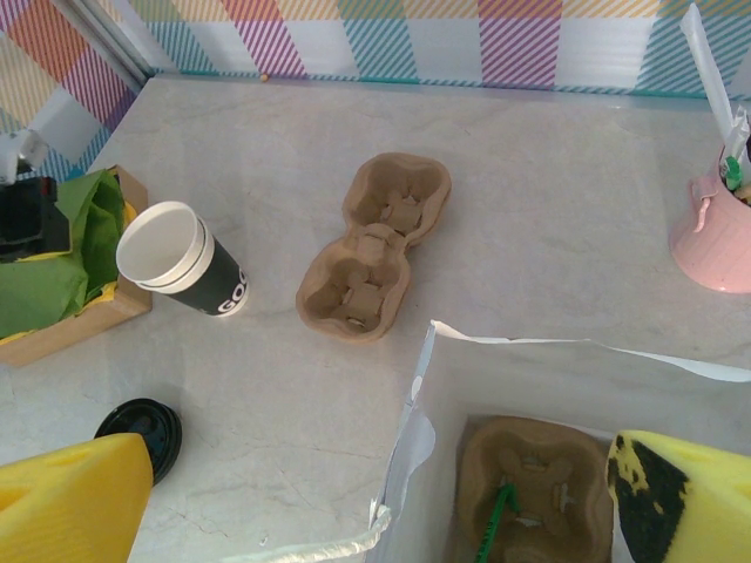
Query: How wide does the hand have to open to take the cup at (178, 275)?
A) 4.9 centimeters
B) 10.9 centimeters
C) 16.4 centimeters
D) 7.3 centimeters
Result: D) 7.3 centimeters
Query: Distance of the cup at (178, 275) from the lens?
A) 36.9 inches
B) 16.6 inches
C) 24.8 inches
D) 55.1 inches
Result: B) 16.6 inches
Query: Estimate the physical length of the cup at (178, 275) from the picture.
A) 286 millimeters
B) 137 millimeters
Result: B) 137 millimeters
